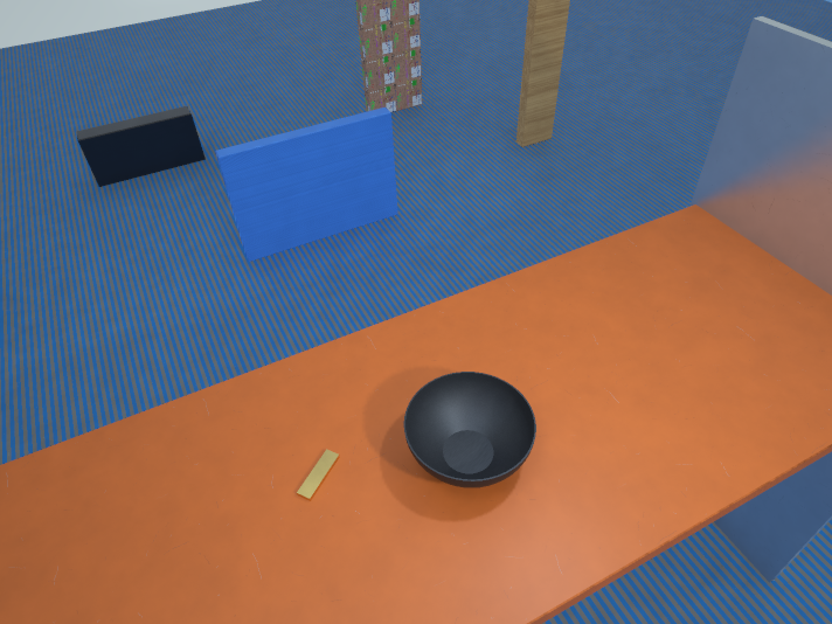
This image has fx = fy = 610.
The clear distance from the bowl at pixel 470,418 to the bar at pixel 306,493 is 108 millimeters.
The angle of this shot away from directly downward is 46°.
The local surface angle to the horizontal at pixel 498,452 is 33°.
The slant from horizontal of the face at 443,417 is 41°.
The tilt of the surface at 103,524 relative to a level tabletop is 0°.
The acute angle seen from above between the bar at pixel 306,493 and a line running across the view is 64°.
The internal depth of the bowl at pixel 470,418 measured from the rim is 70 millimeters.
